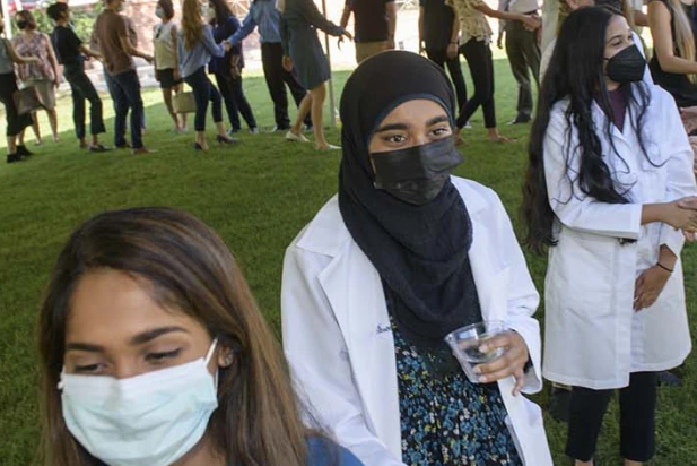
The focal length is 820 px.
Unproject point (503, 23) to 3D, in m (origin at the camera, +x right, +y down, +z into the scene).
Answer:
(2.02, -2.73, 10.38)

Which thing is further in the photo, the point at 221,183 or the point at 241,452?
the point at 221,183

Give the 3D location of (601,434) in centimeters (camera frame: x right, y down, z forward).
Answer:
(118, 94, 381)

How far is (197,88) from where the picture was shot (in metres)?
11.3

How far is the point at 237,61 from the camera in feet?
38.9

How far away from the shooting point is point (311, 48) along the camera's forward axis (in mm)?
10062

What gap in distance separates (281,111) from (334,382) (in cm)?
1032

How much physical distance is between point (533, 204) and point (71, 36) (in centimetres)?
1028

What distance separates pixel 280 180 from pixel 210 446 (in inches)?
293

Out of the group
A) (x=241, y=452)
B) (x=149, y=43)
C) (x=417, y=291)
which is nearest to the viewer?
(x=241, y=452)

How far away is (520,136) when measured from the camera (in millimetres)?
9547

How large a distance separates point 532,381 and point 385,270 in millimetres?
513

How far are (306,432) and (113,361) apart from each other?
413mm

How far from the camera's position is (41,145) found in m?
13.8

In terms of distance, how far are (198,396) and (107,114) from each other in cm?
1592

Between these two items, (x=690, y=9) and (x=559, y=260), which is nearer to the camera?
(x=559, y=260)

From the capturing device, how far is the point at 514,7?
9.73 m

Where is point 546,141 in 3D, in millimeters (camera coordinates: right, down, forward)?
(741, -341, 3003)

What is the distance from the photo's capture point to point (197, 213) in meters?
7.95

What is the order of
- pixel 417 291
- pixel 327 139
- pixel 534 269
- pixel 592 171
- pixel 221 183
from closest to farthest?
pixel 417 291 → pixel 592 171 → pixel 534 269 → pixel 221 183 → pixel 327 139

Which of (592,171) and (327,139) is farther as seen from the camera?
(327,139)

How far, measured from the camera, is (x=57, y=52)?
12.0 metres

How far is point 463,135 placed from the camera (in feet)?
32.6
